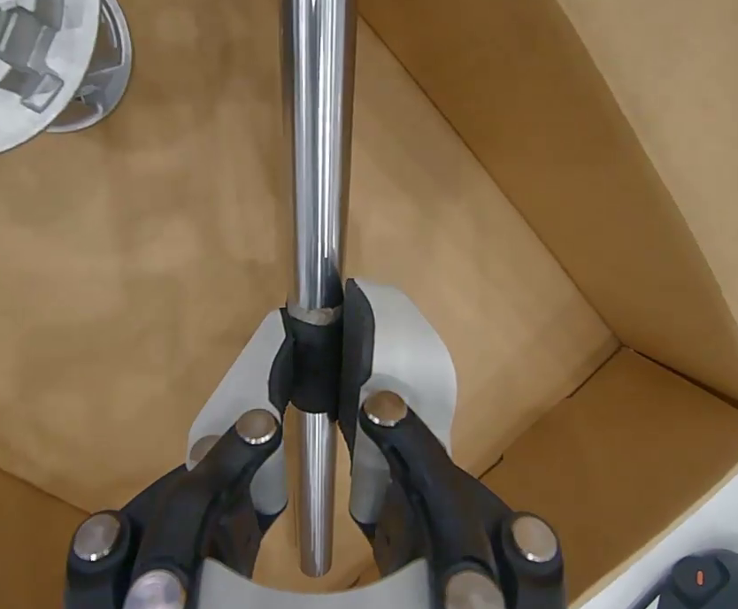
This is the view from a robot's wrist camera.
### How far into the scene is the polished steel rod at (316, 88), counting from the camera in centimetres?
It's about 8.3 centimetres away.

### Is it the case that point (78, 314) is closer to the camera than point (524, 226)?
yes

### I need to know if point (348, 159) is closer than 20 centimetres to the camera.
yes

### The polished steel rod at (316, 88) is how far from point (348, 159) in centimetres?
Just about 1.7 centimetres.

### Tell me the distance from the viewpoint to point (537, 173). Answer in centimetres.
Somewhere near 13.0 centimetres.

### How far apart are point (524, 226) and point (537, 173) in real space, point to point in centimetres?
approx 3.1 centimetres

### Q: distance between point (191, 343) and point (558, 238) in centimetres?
That's roughly 13.7 centimetres.

